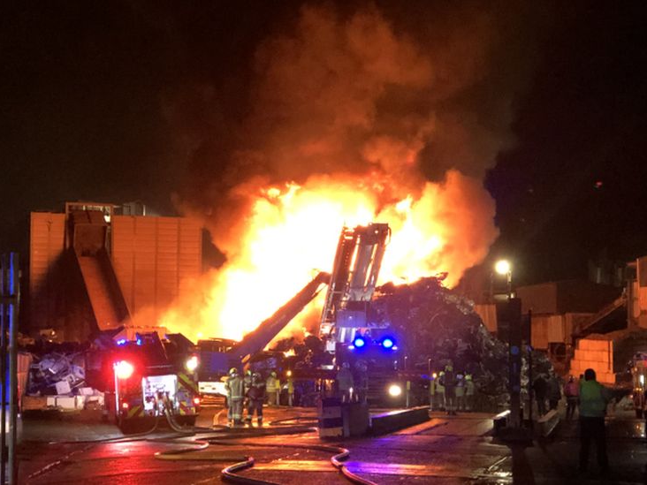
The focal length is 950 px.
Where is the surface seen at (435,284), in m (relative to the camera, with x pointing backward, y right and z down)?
(-36.76, 4.31, 1.60)

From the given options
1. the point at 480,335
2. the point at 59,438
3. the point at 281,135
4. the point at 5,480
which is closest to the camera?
the point at 5,480

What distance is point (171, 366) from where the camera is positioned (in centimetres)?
2207

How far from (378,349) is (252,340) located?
6474 mm

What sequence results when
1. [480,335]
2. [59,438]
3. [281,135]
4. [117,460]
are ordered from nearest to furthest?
[117,460] < [59,438] < [480,335] < [281,135]

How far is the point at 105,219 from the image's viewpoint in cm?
4897

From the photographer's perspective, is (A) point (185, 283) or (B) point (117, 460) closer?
(B) point (117, 460)

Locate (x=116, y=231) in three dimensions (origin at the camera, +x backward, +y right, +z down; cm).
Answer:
(-4856, -1054, -54)

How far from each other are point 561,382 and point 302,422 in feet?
48.1

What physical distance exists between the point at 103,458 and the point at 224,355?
623 inches

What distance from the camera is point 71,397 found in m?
26.2

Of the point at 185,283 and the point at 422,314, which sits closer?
the point at 422,314

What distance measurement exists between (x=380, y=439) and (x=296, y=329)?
20.0 metres

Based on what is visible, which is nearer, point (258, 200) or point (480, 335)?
point (480, 335)

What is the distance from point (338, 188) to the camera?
40559mm

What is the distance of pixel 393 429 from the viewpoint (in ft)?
68.8

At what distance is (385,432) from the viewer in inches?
804

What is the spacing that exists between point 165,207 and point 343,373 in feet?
98.7

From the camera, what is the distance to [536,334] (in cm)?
5943

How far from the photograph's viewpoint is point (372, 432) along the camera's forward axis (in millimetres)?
19854

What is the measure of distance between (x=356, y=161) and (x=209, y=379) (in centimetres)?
1314

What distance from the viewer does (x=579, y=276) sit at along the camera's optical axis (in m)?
69.8

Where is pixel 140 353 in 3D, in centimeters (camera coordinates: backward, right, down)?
(-2196, -420, 256)
